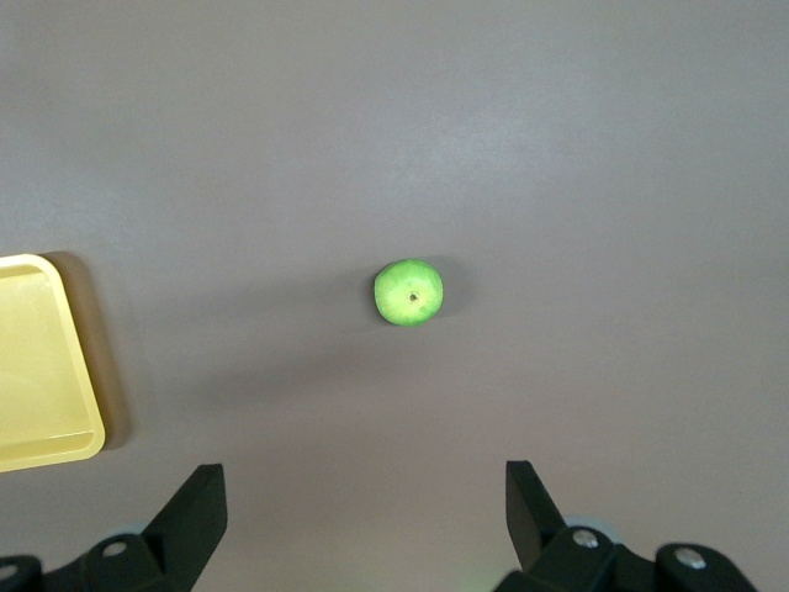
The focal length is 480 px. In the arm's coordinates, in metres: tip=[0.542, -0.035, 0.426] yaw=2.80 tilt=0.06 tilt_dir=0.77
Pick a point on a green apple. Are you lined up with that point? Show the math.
Green apple: pixel (409, 289)
Where the gripper would land: (393, 295)
Offset right in the picture ≈ 0.018 m
Offset up in the picture ≈ 0.006 m
Picture right, in the arm's axes = (cos(yaw), sin(yaw)) = (cos(2.80), sin(2.80)) = (-0.942, 0.335)
Picture up, in the arm's axes = (-sin(yaw), cos(yaw)) = (-0.335, -0.942)
Move = offset right × picture right + offset up × picture up = 0.018 × (-0.942, 0.335) + 0.006 × (-0.335, -0.942) = (-0.019, 0.000) m
Goal = tip + move = (0.542, -0.035) + (-0.019, 0.000) = (0.523, -0.035) m
Distance to move = √((-0.019)² + 0.000²) = 0.019 m
Lined up (within 0.02 m)? 0.019 < 0.02, so yes
